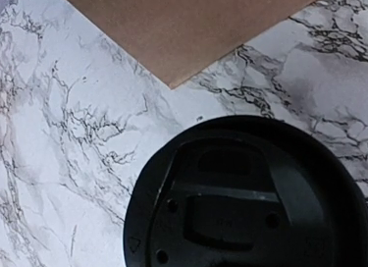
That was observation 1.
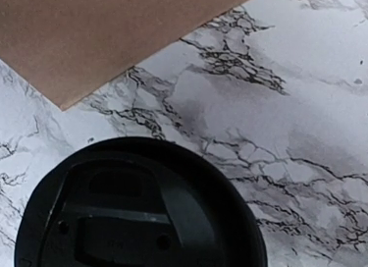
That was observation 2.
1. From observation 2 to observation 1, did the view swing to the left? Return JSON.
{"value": "yes"}
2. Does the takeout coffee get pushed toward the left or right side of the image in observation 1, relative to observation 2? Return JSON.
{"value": "right"}
